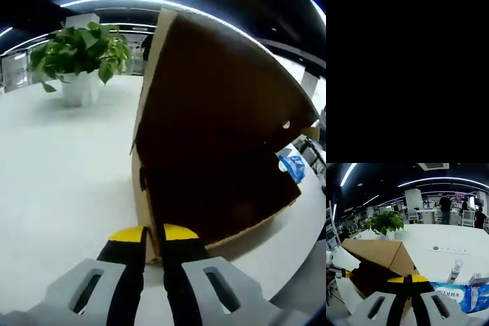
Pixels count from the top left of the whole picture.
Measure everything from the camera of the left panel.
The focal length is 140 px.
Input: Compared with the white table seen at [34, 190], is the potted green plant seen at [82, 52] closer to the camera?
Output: Nope.
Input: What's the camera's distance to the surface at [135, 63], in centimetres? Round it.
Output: Roughly 230 cm.
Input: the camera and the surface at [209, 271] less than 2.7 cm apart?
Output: Nope.
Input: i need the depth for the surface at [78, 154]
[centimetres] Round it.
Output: 26 cm.
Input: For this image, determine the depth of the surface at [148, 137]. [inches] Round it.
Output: Maybe 8 in.
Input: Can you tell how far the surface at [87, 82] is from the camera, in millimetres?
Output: Around 359 mm.
